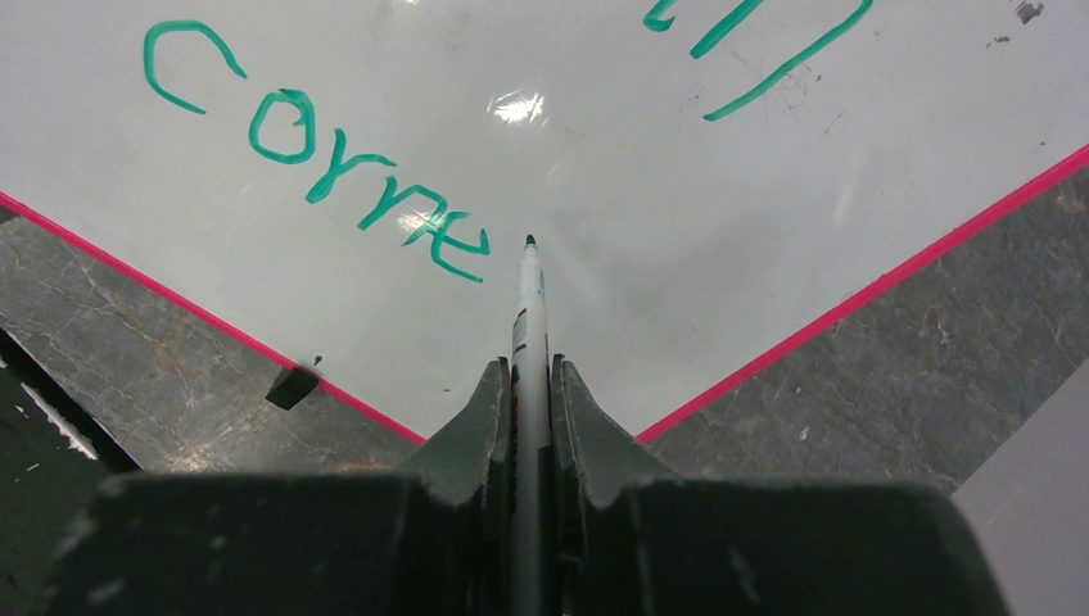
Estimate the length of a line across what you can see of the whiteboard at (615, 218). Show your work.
Real span ≈ 34.7 cm
Edge pixels: (35, 218), (970, 218)
Span in the image = 970 - 35 = 935 px
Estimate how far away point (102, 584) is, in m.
0.03
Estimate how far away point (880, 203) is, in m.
0.18
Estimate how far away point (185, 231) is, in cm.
22.1
